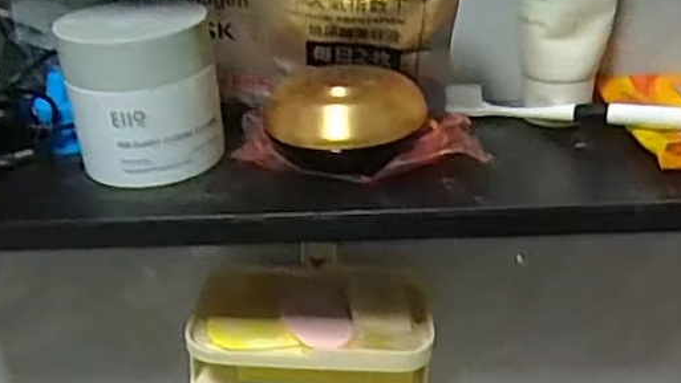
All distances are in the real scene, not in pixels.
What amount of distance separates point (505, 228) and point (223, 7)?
182 millimetres

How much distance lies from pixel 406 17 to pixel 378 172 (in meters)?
0.09

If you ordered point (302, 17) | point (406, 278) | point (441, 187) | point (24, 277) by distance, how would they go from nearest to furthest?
1. point (441, 187)
2. point (302, 17)
3. point (406, 278)
4. point (24, 277)

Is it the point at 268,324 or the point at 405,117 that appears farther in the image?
the point at 268,324

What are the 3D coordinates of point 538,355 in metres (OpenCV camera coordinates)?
(0.137, 0.114, 0.546)

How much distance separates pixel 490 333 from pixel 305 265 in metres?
0.14

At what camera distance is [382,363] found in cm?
42.4

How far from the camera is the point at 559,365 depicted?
0.55 m

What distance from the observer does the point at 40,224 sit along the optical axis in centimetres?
39.8

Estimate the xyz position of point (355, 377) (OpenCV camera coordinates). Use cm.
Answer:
(0.8, 10.4, 44.4)

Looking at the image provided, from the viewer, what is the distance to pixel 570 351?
541 mm

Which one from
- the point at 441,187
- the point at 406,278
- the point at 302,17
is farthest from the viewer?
the point at 406,278

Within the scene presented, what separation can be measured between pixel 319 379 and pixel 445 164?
0.495ft

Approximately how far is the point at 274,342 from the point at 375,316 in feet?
0.19

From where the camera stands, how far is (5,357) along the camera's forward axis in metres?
0.56

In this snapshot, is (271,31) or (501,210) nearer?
(501,210)

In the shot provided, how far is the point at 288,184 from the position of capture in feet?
1.23

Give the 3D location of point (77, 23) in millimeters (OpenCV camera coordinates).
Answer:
(-124, -79, 378)

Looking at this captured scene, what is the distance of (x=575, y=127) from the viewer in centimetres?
40.8

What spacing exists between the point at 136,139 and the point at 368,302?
0.17 m

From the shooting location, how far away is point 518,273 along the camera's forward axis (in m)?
0.53

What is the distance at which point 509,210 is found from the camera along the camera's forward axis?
0.37 metres

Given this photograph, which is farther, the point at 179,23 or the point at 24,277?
the point at 24,277
